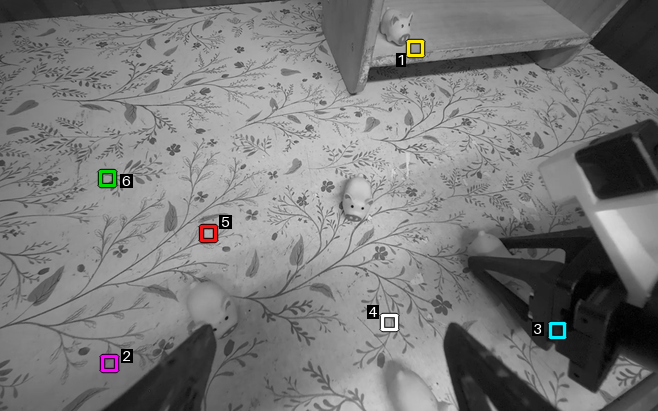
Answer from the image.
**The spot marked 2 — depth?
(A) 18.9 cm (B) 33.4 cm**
(A)

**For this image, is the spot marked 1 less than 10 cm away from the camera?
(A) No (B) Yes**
(A)

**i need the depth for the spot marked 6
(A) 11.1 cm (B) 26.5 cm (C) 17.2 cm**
(B)

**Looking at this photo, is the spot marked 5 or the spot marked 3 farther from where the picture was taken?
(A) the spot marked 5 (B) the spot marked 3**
(A)

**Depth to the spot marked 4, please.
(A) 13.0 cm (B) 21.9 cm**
(B)

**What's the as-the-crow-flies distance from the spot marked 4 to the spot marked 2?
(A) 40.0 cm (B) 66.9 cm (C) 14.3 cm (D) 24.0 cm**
(D)

